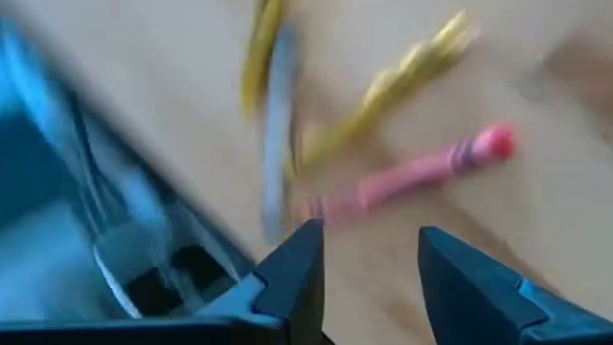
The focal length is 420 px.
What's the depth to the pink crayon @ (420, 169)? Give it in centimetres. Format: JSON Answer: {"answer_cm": 13.1}
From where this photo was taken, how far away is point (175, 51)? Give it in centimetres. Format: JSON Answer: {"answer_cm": 18.5}
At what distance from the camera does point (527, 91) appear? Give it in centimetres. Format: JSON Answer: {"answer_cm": 10.5}
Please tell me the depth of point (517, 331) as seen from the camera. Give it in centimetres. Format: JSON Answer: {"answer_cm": 5.8}
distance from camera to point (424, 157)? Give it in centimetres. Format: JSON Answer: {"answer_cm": 12.9}
